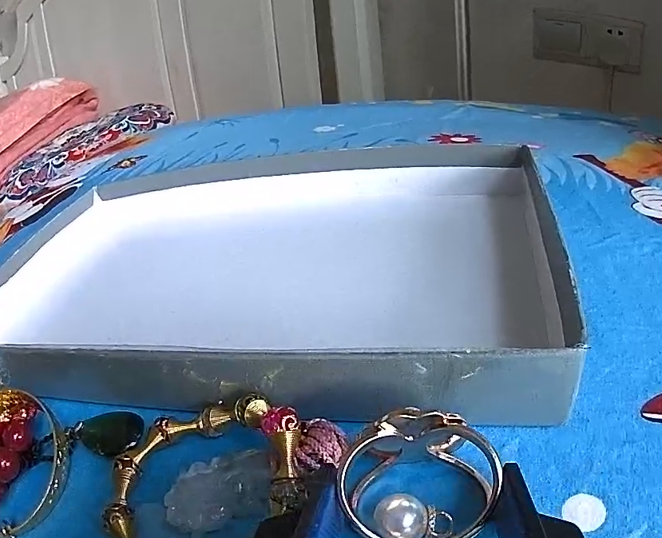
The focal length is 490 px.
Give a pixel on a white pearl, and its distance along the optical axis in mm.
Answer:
(402, 515), 108 mm

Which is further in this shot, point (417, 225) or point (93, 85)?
point (93, 85)

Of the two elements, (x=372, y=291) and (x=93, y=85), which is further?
(x=93, y=85)

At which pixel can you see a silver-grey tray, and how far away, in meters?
(270, 379), 0.141 meters

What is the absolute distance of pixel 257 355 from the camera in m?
0.137

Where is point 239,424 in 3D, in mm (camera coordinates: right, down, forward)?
(-31, 49, 152)

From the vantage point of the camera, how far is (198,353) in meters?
0.142

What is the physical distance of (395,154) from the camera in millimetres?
273

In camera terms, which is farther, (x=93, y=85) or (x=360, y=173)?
(x=93, y=85)

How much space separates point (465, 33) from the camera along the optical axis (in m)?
0.672

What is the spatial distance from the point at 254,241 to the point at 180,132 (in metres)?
0.332

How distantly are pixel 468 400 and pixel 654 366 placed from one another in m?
0.077

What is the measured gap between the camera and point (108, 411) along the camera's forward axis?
17.3 centimetres

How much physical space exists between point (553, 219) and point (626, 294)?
49mm

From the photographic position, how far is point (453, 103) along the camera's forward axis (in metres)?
0.474

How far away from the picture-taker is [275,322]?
19.8 centimetres

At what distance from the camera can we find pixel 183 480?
127mm

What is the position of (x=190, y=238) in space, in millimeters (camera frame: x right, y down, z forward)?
(-80, -19, 275)

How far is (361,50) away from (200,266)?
666mm
